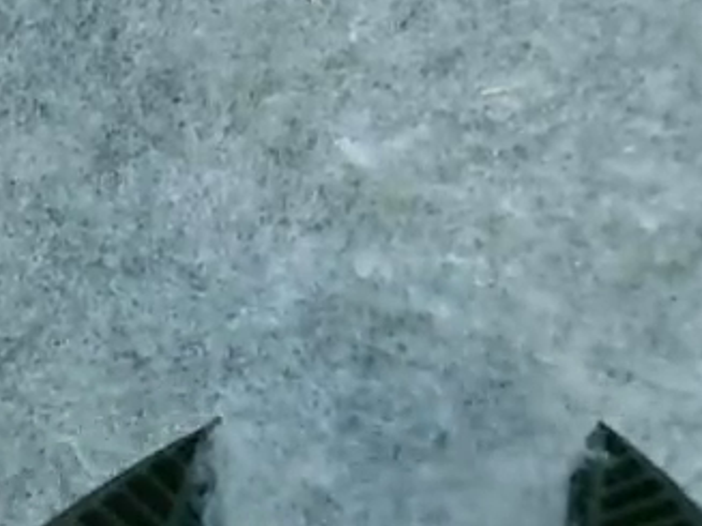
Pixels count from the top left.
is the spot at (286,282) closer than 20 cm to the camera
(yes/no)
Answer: Yes
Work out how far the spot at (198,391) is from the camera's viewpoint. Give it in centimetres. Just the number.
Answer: 14.6
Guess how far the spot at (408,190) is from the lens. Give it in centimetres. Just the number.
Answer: 13.9
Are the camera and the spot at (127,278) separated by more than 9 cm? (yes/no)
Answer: Yes
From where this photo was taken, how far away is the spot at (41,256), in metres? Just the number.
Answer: 0.156
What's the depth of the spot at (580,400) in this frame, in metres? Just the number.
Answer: 0.130
